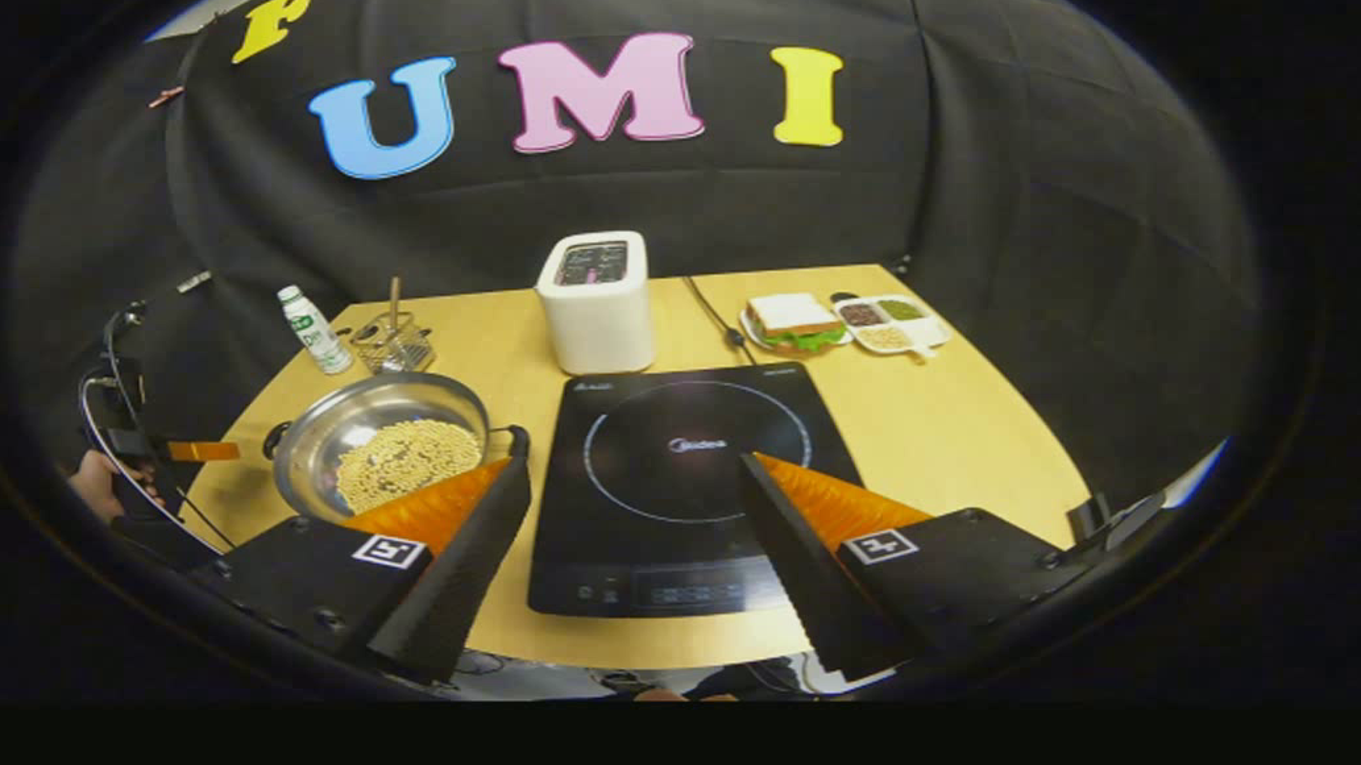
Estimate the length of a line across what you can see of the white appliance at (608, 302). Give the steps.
Actual size ≈ 12.1 cm
Edge pixels: (545, 308), (648, 299)
Size in pixels = √((648 - 545)² + (308 - 299)²) = 103 px
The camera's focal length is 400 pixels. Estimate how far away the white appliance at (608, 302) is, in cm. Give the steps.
Distance from the camera = focal length · actual size / size in pixels = 400 · 12.1 / 103 = 47.0 cm
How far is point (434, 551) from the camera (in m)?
0.08
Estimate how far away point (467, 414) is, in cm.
42.1
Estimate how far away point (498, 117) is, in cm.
62.9
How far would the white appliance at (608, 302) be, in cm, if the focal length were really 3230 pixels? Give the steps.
Distance from the camera = focal length · actual size / size in pixels = 3230 · 12.1 / 103 = 379.4 cm
